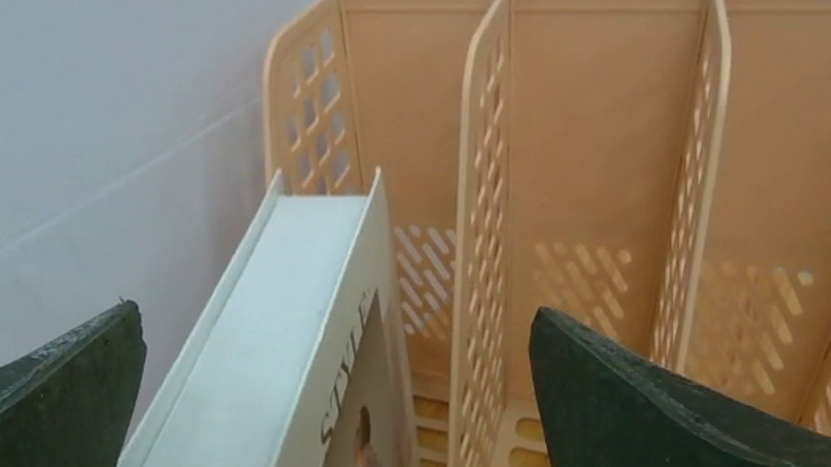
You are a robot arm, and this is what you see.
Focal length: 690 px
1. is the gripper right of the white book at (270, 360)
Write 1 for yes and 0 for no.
1
